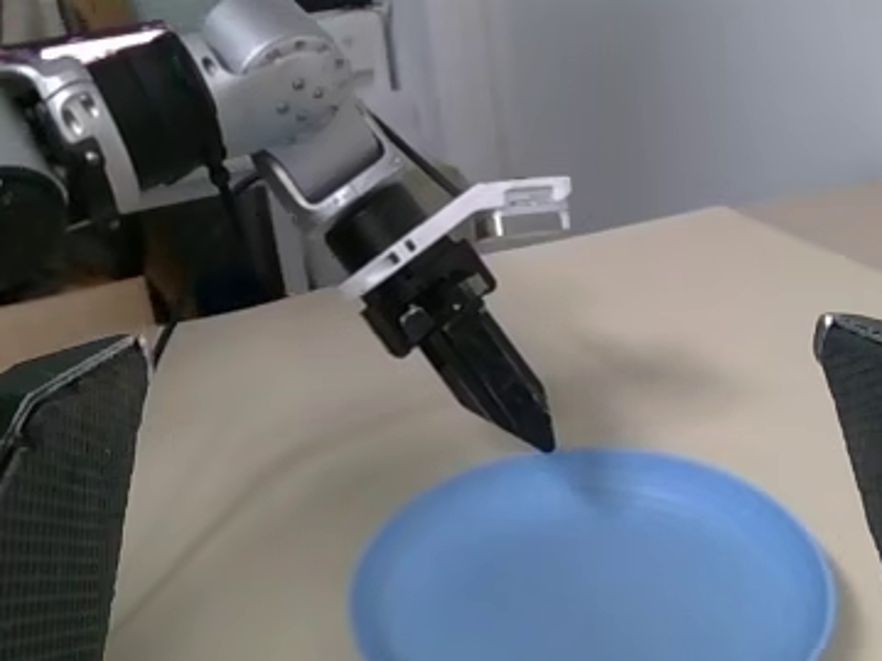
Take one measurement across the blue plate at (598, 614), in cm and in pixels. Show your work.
True size ≈ 17.5 cm
Edge pixels: (352, 614), (834, 614)
Apparent size = 834 - 352 = 482 px
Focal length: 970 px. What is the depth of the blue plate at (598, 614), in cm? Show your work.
Depth = focal length * true size / apparent size = 970 * 17.5 / 482 = 35.2 cm
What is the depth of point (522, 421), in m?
0.448
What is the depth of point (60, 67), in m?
0.386
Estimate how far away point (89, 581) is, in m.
0.082
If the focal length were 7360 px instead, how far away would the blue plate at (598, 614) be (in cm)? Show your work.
Depth = focal length * true size / apparent size = 7360 * 17.5 / 482 = 267.2 cm
